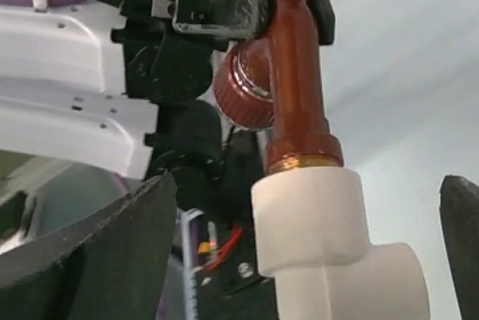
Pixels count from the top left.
Would rotating the camera to the left push the white elbow fitting further from the centre of view? Format: JSON
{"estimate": "yes"}

If this photo were cropped to just its right half, would most of the white elbow fitting survive the crop? Format: JSON
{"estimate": "yes"}

